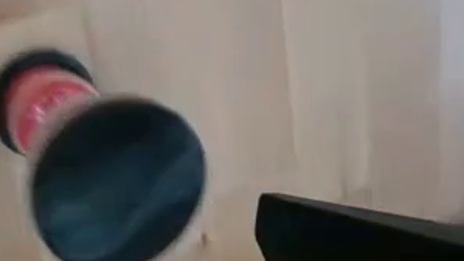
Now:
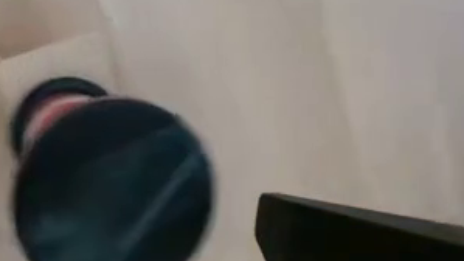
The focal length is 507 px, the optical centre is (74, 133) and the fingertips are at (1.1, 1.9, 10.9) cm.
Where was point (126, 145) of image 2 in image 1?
[136, 140]
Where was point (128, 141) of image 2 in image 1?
[138, 137]
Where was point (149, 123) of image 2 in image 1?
[158, 122]
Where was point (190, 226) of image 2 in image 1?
[183, 210]
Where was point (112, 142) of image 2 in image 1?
[125, 138]
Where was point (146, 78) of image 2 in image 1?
[117, 52]
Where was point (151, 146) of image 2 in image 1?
[157, 142]
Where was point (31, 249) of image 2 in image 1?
[47, 234]
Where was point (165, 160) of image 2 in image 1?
[167, 154]
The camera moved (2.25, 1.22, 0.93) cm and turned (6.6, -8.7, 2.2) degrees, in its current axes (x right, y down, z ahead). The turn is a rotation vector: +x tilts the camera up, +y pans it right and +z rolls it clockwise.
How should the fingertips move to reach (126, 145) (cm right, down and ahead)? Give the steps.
In image 1: (136, 140)
Lens distortion: small
Without the rotation = (136, 140) rotated by (-6.6, 8.7, -2.2) degrees = (219, 196)
Disparity in x = 219 - 126 = 93 px
Pixels from centre = 219 - 74 = 145 px
Depth = (focal length · move right - pixels from centre · move ahead) / disparity = (507 · 2.25 - 145 · 0.93) / 93 = (1140.75 - 134.85) / 93 = 1005.9 / 93 = 10.8 cm
Right of the camera = (x - centre x) · depth / focal length = (126 - 74) · 10.8 / 507 = 1.1 cm
Down from the camera = (y - centre y) · depth / focal length = (145 - 133) · 10.8 / 507 = 0.3 cm
From the fingertips = (right, down, depth) - fingertips = (1.1, 0.3, 10.8) - (1.1, 1.9, 10.9) = (0.0, -1.6, -0.1) cm
Between the fingers? maybe
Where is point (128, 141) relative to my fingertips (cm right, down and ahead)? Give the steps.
In image 1: (138, 137)
Lens distortion: small
Without the rotation = (138, 137) rotated by (-6.6, 8.7, -2.2) degrees = (220, 193)
Disparity in x = 220 - 128 = 92 px
Pixels from centre = 220 - 74 = 146 px
Depth = (focal length · move right - pixels from centre · move ahead) / disparity = (507 · 2.25 - 146 · 0.93) / 92 = (1140.75 - 135.78) / 92 = 1004.97 / 92 = 10.9 cm
Right of the camera = (x - centre x) · depth / focal length = (128 - 74) · 10.9 / 507 = 1.2 cm
Down from the camera = (y - centre y) · depth / focal length = (141 - 133) · 10.9 / 507 = 0.2 cm
From the fingertips = (right, down, depth) - fingertips = (1.2, 0.2, 10.9) - (1.1, 1.9, 10.9) = (0.1, -1.7, 0.0) cm
Between the fingers? maybe
